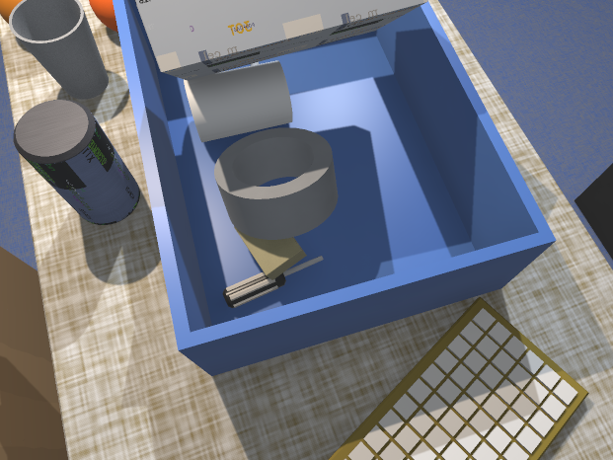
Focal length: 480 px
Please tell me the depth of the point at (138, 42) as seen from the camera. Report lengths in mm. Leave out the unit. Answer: 505
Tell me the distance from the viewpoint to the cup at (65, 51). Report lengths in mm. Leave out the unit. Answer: 513
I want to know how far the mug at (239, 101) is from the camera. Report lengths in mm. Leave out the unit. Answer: 503
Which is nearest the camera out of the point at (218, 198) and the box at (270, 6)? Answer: box at (270, 6)
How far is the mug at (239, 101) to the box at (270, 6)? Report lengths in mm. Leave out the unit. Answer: 158
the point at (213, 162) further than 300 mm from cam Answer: Yep.
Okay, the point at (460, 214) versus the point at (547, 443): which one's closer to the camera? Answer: point at (547, 443)
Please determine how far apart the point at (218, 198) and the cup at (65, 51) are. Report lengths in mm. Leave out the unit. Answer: 213
